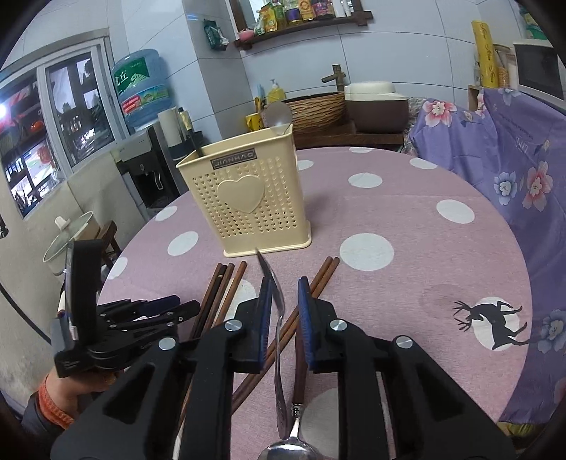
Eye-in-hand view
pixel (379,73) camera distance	834 mm
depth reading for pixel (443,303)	173 mm
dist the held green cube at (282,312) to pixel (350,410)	no held green cube visible
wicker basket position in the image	(315,110)
